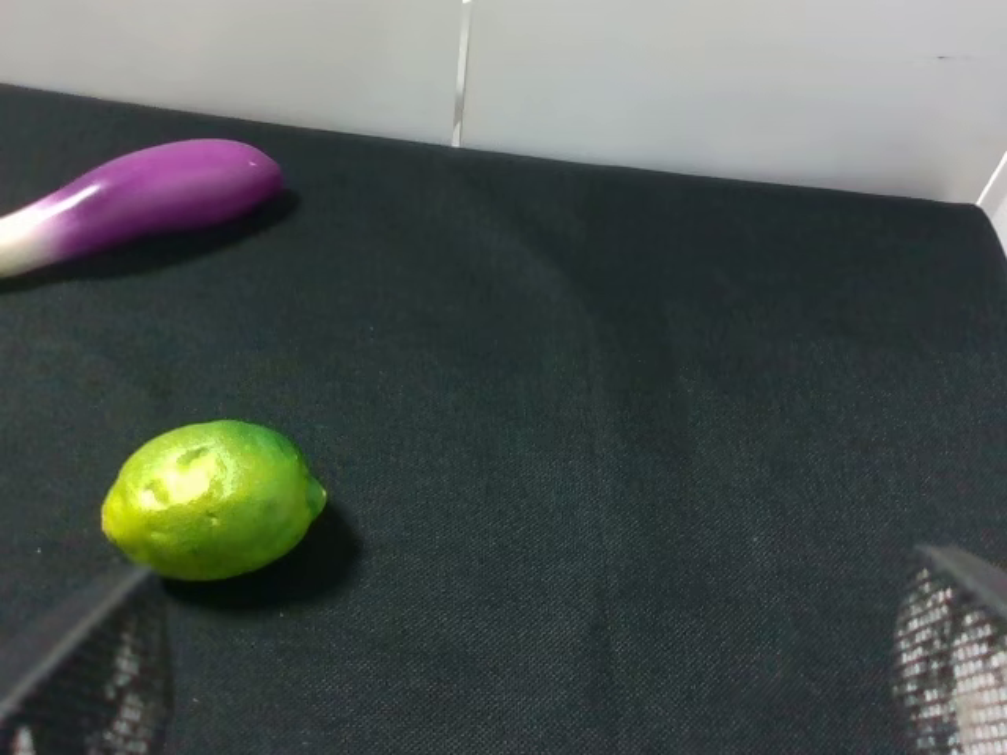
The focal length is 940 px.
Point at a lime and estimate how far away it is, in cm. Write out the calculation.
Location: (211, 500)
Opposite edges: (127, 556), (296, 446)
Apparent span = √((296 - 127)² + (556 - 446)²) = 202 px
Physical span ≈ 7.1 cm
Distance from the camera = focal length · physical span / apparent span = 940 · 7.1 / 202 = 33.0 cm
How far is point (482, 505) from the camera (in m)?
0.409
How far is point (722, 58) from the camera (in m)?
0.556
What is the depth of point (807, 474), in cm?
43.5
